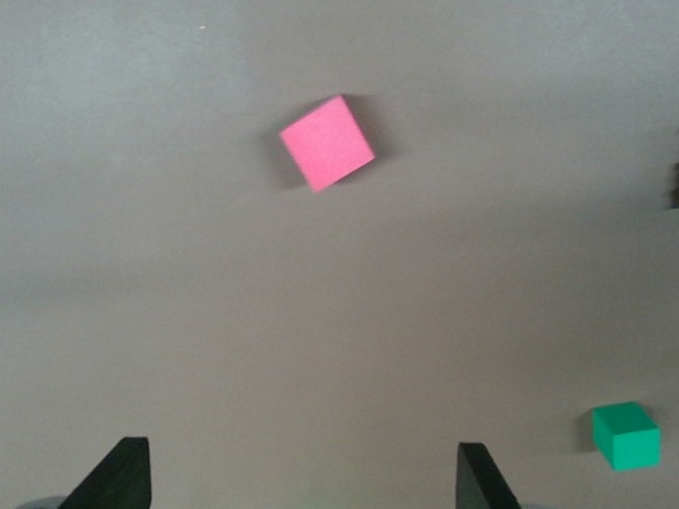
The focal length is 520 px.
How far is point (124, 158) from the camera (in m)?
0.502
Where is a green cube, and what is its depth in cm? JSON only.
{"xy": [624, 430], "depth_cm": 55.7}
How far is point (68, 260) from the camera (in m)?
0.542
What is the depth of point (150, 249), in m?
0.536
